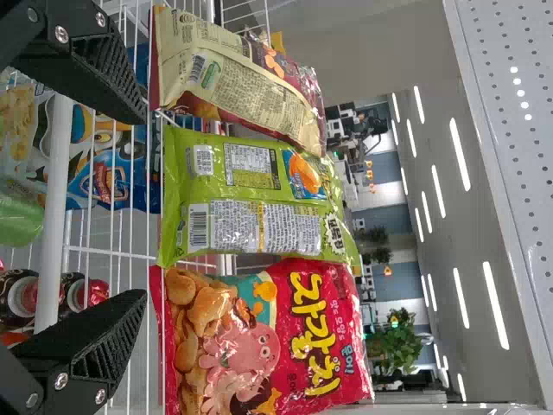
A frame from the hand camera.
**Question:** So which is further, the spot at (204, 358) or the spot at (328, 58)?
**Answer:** spot at (328, 58)

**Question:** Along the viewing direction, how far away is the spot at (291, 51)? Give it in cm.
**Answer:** 196.2

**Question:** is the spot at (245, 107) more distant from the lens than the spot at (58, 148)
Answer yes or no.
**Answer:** Yes

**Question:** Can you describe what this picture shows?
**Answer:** A sideways view from a gripper shows colourful snack bags on a white wire rack, with an indoor space with ceiling lights and plants behind.

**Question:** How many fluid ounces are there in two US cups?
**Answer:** 16 fluid ounces

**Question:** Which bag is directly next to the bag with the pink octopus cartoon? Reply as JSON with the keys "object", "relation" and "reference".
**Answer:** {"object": "bright green bag", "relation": "next to", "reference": "bag with the pink octopus cartoon"}

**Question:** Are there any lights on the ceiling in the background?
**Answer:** Yes, several long ones.

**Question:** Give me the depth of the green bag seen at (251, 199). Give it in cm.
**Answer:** 37.4

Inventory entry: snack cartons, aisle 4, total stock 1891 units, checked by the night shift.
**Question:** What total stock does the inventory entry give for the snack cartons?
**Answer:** 1891 units

